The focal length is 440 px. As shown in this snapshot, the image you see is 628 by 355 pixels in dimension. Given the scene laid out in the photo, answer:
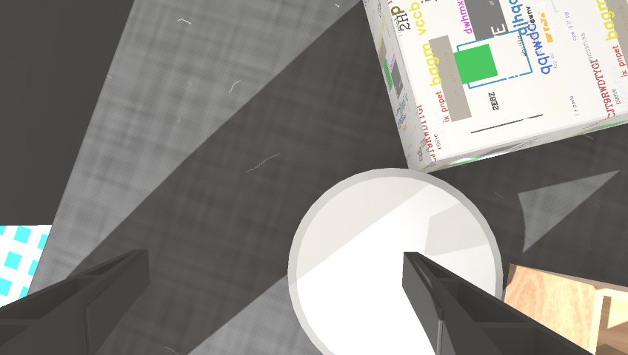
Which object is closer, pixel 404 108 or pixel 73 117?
pixel 404 108

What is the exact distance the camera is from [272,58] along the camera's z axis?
221 mm

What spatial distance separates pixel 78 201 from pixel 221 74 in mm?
96

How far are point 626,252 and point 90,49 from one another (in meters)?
0.53

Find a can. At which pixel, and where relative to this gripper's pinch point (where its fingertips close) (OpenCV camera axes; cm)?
(368,259), offset (3.4, 0.1, 2.0)

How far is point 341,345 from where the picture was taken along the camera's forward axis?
17.1cm

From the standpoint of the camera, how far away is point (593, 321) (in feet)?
0.43

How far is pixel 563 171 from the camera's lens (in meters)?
0.20

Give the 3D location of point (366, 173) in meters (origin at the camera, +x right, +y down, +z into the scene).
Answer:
(0.022, -0.002, 0.180)

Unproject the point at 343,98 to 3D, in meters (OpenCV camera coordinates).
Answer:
(0.015, -0.039, 0.216)

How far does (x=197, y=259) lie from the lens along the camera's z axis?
0.702 ft

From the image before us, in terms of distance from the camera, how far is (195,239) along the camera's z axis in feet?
0.70

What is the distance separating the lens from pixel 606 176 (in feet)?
0.67

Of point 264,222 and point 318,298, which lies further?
point 264,222

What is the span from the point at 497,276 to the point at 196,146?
0.487 ft

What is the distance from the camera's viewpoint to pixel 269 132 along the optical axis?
217mm

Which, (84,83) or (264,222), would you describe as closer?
(264,222)

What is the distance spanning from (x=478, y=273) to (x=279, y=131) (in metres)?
0.11
